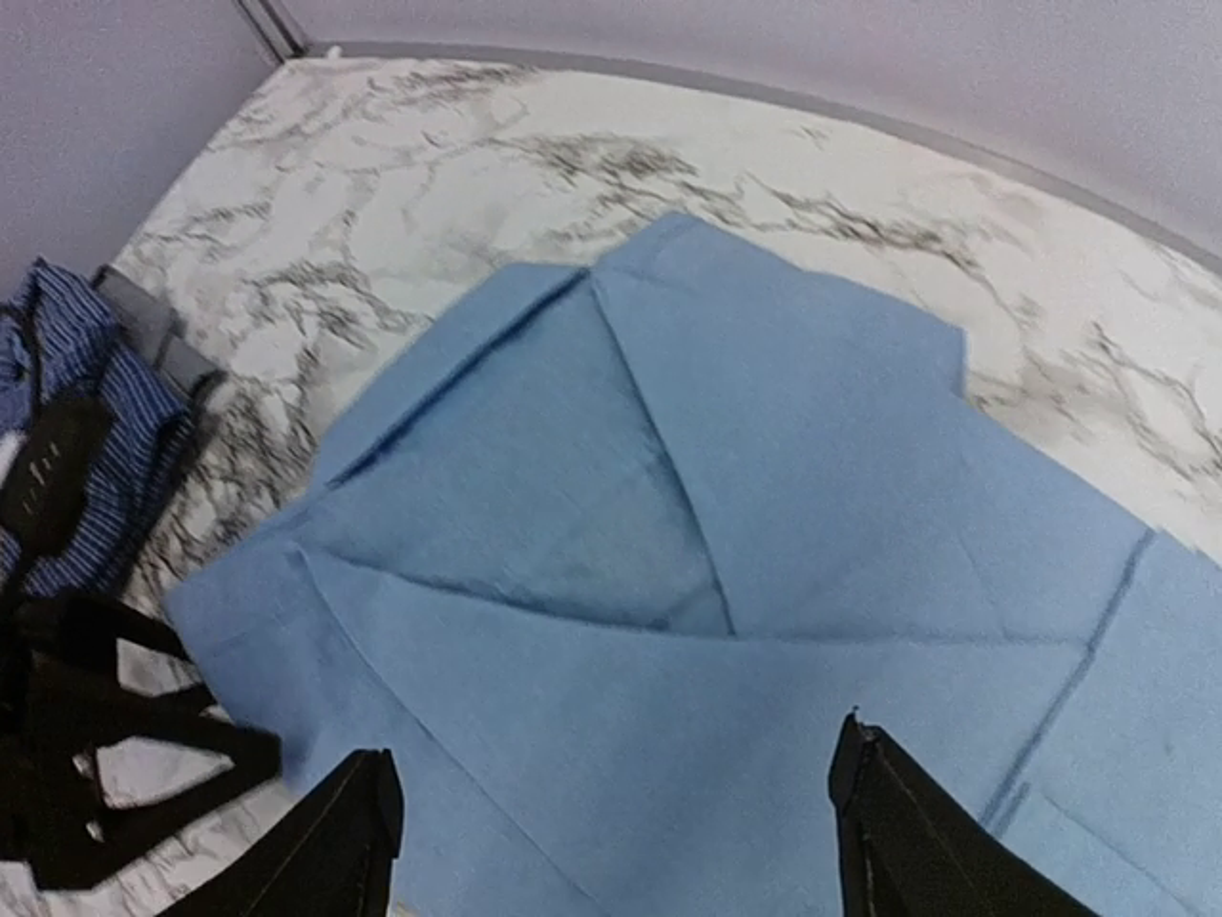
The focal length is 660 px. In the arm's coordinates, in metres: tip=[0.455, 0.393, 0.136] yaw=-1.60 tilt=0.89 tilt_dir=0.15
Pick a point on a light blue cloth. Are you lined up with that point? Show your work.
Light blue cloth: pixel (676, 505)
Spot straight below the gripper: (676, 756)
Offset right in the image: about 0.003 m
Offset up in the image: about 0.087 m
Image right, in the arm's axes = (cos(yaw), sin(yaw)) = (cos(-1.60), sin(-1.60)) = (-0.029, -1.000)
Image up, in the arm's axes = (-sin(yaw), cos(yaw)) = (1.000, -0.029)
Move = offset right * image right + offset up * image up = 0.003 * (-0.029, -1.000) + 0.087 * (1.000, -0.029) = (0.087, -0.006) m
Target = tip + move = (0.455, 0.393) + (0.087, -0.006) = (0.542, 0.387) m
Distance to move = sqrt(0.087^2 + (-0.006)^2) = 0.087 m
Lined up (within 0.02 m)? 0.087 >= 0.02, so no
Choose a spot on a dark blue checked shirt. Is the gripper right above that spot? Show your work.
Dark blue checked shirt: pixel (86, 358)
Spot straight below the gripper: (676, 756)
Offset right in the image: about -0.302 m
Offset up in the image: about 0.176 m
Image right, in the arm's axes = (cos(yaw), sin(yaw)) = (cos(-1.60), sin(-1.60)) = (-0.029, -1.000)
Image up, in the arm's axes = (-sin(yaw), cos(yaw)) = (1.000, -0.029)
Move = offset right * image right + offset up * image up = -0.302 * (-0.029, -1.000) + 0.176 * (1.000, -0.029) = (0.185, 0.297) m
Target = tip + move = (0.455, 0.393) + (0.185, 0.297) = (0.640, 0.690) m
Distance to move = sqrt(0.185^2 + 0.297^2) = 0.350 m
Lined up (within 0.02 m)? 0.350 >= 0.02, so no
